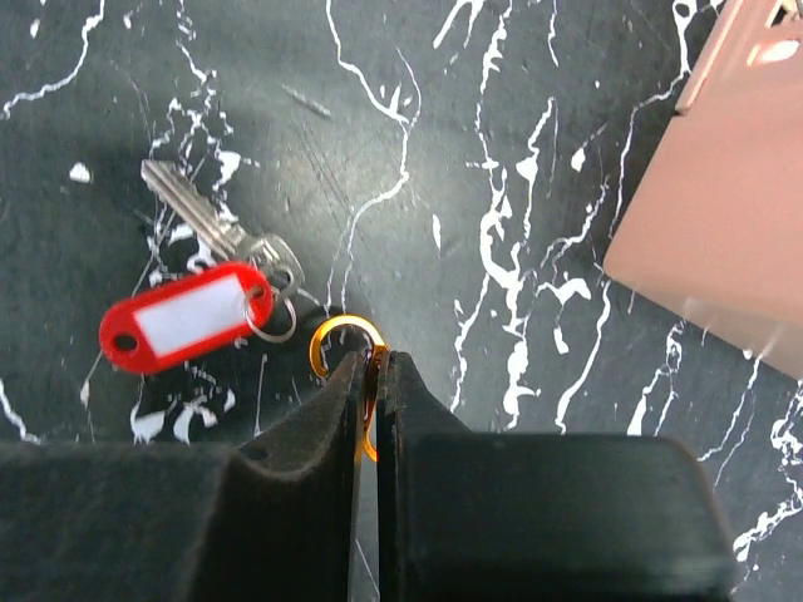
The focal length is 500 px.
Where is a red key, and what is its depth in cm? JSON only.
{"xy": [191, 316], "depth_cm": 14.4}
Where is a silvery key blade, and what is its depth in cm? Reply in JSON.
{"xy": [223, 237], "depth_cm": 14.2}
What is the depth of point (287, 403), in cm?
16.1
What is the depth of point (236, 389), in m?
0.154
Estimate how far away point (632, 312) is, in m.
0.201
